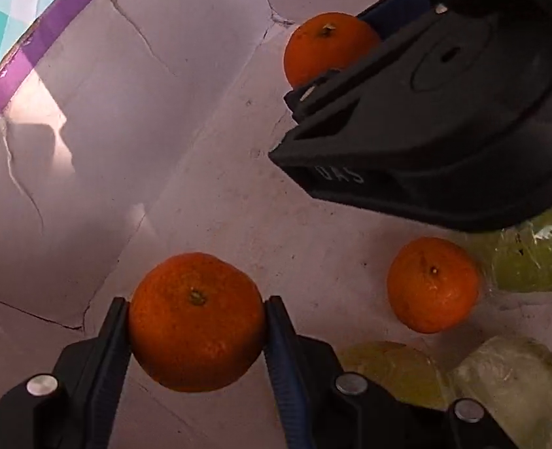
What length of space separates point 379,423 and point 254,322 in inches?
1.87

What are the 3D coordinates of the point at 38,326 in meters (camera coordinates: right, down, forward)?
(-0.108, 0.049, 0.160)

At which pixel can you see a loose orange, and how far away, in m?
(433, 284), 0.137 m

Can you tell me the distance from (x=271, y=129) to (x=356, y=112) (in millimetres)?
148

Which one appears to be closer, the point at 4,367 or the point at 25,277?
the point at 4,367

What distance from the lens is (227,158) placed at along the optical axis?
0.719 ft

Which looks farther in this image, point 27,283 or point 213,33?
point 213,33

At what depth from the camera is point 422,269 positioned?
14.1 centimetres

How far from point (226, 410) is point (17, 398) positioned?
0.384 feet

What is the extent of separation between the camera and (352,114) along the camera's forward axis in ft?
0.25

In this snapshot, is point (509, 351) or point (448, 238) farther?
point (448, 238)

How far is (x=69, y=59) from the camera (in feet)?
0.49

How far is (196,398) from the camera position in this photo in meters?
0.17

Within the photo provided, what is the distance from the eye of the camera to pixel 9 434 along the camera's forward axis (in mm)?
54

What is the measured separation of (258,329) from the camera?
4.25 inches

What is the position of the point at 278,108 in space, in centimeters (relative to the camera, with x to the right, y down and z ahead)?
(0.3, -6.6, 22.5)

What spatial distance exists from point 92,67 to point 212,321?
5.26 inches

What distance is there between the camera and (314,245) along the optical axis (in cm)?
18.9
